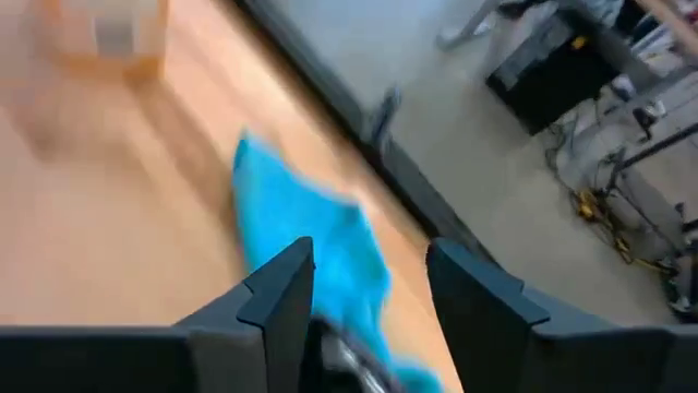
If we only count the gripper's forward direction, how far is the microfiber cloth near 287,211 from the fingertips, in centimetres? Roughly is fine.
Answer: about 13 cm
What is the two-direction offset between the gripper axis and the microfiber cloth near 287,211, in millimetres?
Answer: left: 51 mm and down: 39 mm
